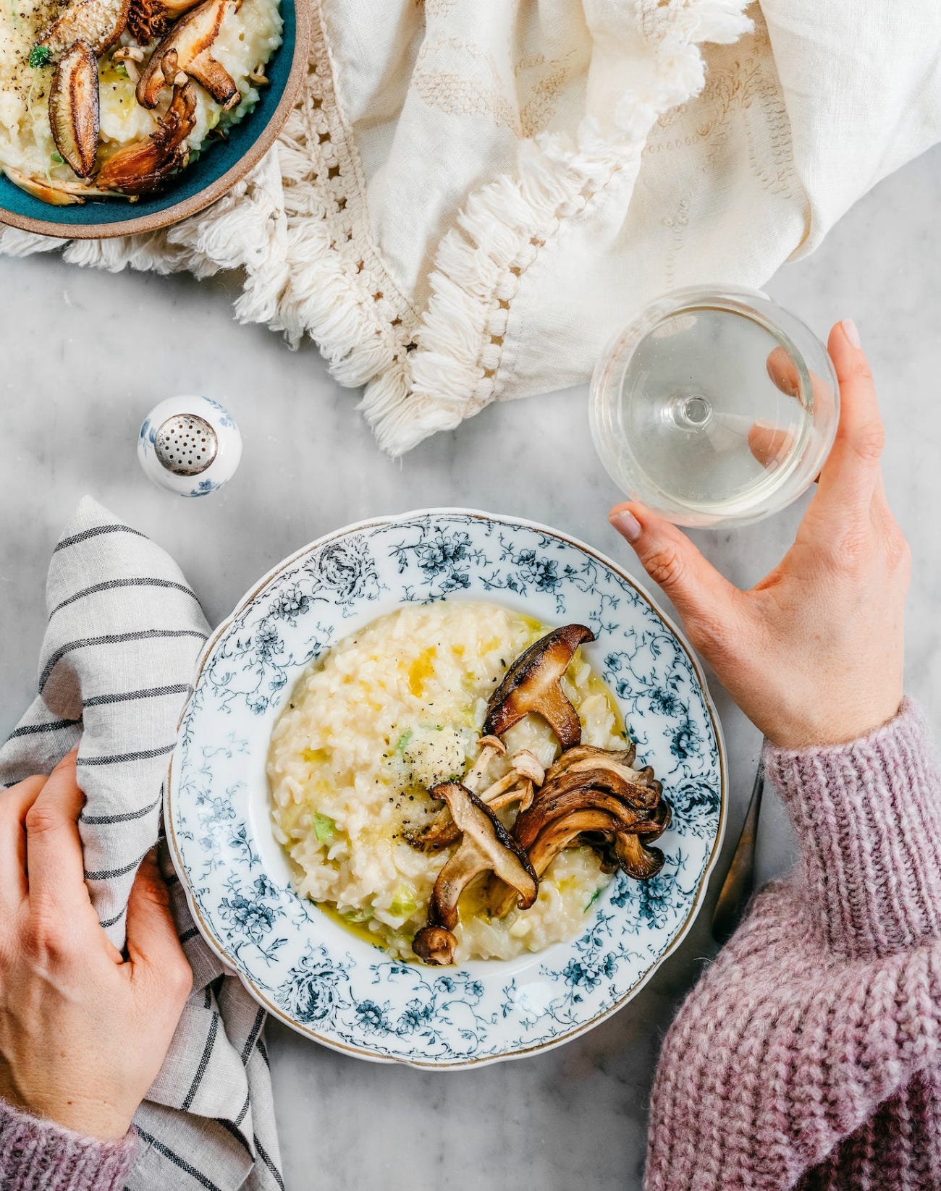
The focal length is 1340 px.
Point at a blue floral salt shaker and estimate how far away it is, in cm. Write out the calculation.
Position in the image: (190, 446)
Edge pixels: (137, 438), (241, 451)
Size in pixels = sqrt((241 - 137)^2 + (451 - 438)^2) = 105 px
Real size ≈ 4.4 cm
Depth = focal length * real size / size in pixels = 1340 * 4.4 / 105 = 56.2 cm
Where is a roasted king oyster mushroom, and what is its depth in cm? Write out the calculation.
Position in the image: (467, 867)
Edge pixels: (439, 962), (491, 810)
Size in pixels = sqrt((491 - 439)^2 + (962 - 810)^2) = 161 px
Real size ≈ 6.6 cm
Depth = focal length * real size / size in pixels = 1340 * 6.6 / 161 = 54.9 cm
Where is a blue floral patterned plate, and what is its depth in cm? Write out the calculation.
Position in the image: (322, 948)
Edge pixels: (346, 1048), (531, 524)
Size in pixels = sqrt((531 - 346)^2 + (1048 - 524)^2) = 556 px
Real size ≈ 23.8 cm
Depth = focal length * real size / size in pixels = 1340 * 23.8 / 556 = 57.4 cm
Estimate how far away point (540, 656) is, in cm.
55.8
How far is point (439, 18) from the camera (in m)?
0.547
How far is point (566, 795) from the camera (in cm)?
55.4
